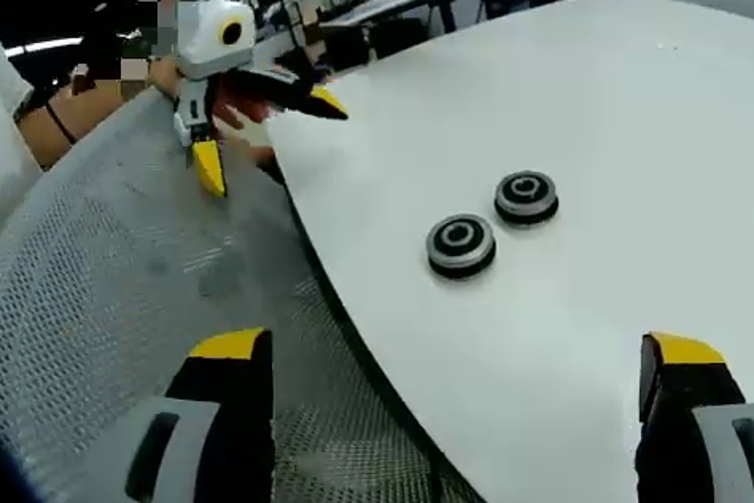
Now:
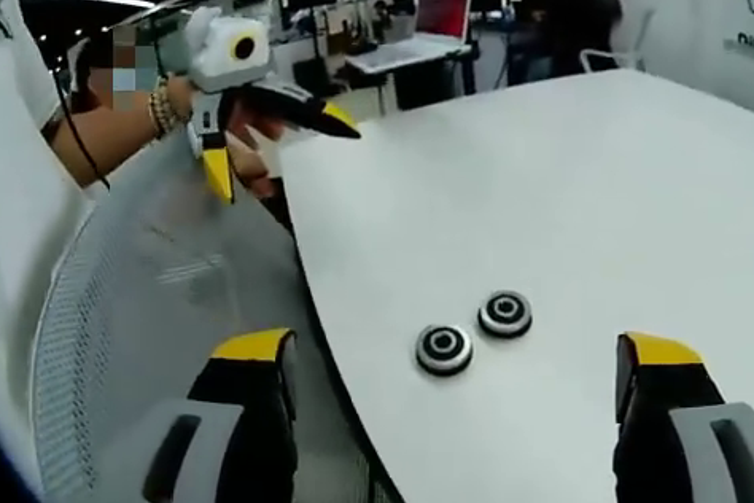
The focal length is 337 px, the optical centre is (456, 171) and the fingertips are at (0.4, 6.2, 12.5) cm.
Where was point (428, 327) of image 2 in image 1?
[439, 222]
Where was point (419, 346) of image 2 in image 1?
[430, 243]
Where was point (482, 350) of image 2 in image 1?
[504, 240]
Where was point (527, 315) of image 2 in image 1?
[552, 194]
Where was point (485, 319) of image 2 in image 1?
[504, 202]
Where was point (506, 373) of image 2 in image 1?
[538, 261]
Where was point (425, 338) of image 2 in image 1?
[436, 234]
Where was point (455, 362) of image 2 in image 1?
[474, 256]
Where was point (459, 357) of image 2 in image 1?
[478, 250]
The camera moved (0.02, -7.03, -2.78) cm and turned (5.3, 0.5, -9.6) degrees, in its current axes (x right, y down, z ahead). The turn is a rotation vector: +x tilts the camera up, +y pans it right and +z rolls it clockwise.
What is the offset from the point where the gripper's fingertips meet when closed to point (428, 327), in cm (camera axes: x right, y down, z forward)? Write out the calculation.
Match in image 1: (439, 222)
Lens distortion: too large to triangulate
Depth ≈ 24.2 cm
Right of the camera ≈ -2.2 cm
Down from the camera ≈ 12.1 cm
Offset = (right, down, depth) − fingertips = (-2.2, 12.1, 24.2) − (0.4, 6.2, 12.5) = (-2.6, 5.9, 11.7) cm
Between the fingers? no
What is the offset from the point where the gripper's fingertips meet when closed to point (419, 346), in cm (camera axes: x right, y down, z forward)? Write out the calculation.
Match in image 1: (430, 243)
Lens distortion: too large to triangulate
Depth ≈ 22.9 cm
Right of the camera ≈ -2.8 cm
Down from the camera ≈ 13.1 cm
Offset = (right, down, depth) − fingertips = (-2.8, 13.1, 22.9) − (0.4, 6.2, 12.5) = (-3.2, 6.9, 10.4) cm
Between the fingers? no
